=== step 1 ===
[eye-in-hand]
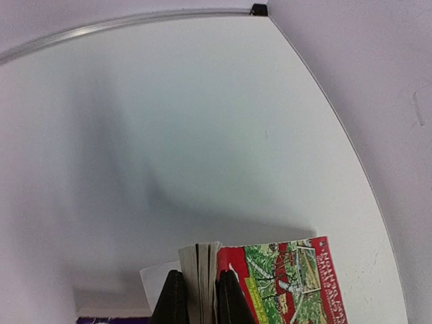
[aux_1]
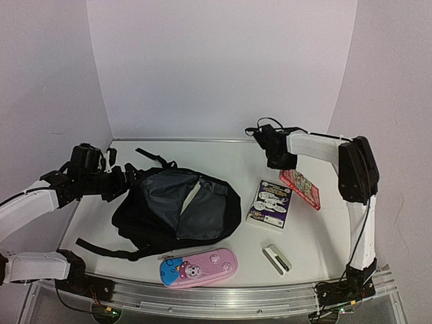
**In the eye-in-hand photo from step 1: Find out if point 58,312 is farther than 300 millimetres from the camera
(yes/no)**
no

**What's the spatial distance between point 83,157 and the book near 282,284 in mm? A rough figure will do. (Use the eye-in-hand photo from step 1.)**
approximately 205 millimetres

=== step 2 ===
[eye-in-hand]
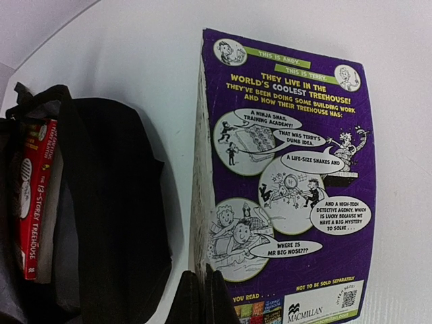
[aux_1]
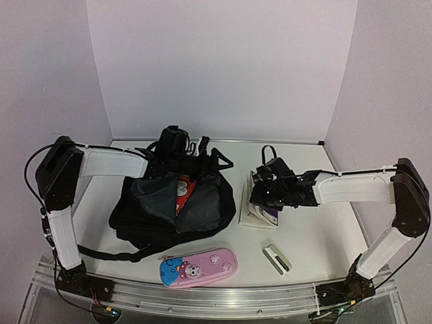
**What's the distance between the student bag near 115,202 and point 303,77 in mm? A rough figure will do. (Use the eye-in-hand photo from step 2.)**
approximately 155 millimetres

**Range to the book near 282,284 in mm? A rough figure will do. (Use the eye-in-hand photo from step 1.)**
approximately 167 millimetres

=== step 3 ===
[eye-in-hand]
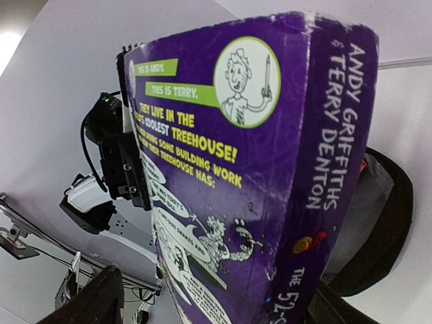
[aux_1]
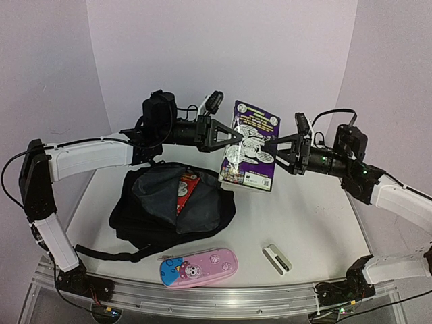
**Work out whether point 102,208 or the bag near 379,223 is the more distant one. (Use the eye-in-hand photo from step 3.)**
point 102,208

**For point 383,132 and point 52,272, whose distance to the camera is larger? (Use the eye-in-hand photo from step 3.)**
point 52,272

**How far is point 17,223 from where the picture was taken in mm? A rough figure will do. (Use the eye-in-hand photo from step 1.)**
approximately 151 millimetres

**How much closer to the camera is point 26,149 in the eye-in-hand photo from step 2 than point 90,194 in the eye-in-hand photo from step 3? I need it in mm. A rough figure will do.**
179 millimetres

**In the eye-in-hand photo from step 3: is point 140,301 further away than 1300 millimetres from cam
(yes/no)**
no

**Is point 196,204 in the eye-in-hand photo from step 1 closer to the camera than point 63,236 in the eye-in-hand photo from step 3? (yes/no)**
yes

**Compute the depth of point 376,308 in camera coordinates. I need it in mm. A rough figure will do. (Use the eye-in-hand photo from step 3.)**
approximately 238 millimetres

